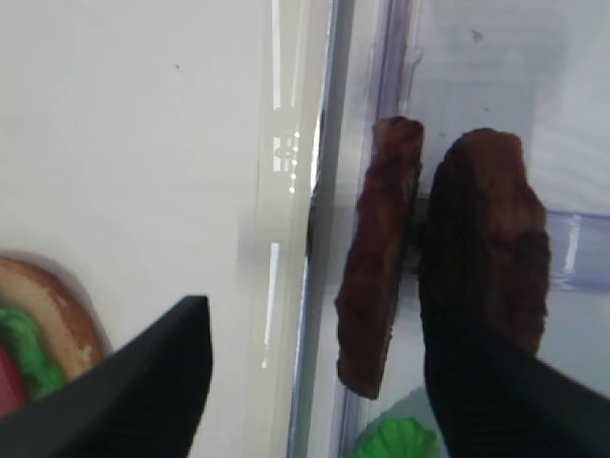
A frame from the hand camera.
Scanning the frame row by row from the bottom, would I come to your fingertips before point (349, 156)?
yes
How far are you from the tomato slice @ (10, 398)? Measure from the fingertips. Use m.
0.153 m
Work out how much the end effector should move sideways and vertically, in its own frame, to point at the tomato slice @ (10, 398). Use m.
left: 0.124 m and down: 0.070 m
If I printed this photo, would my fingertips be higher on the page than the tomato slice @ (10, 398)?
yes
